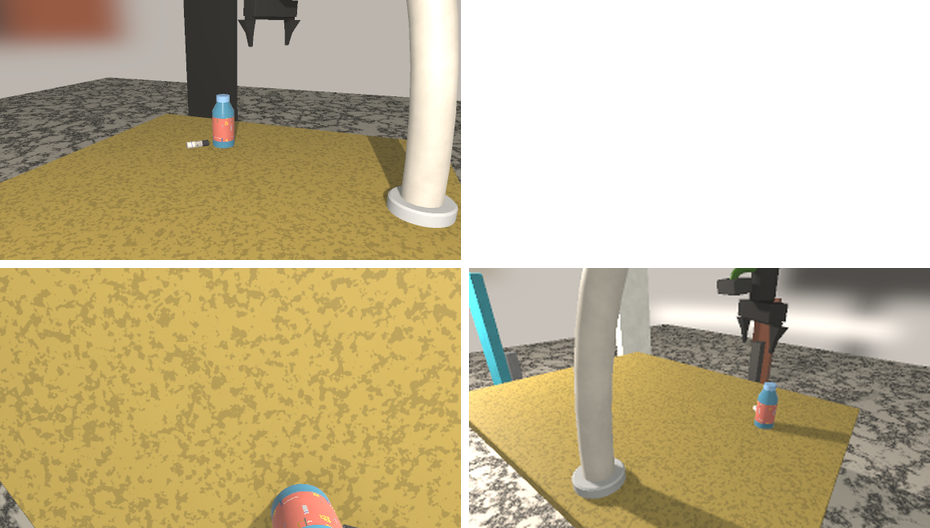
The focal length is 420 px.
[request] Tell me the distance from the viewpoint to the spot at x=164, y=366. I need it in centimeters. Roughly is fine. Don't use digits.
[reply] thirty-two centimetres
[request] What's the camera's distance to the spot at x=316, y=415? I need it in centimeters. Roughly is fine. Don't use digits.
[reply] thirty-three centimetres
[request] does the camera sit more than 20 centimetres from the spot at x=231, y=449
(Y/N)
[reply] Y
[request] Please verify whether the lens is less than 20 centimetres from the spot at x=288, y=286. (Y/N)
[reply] N
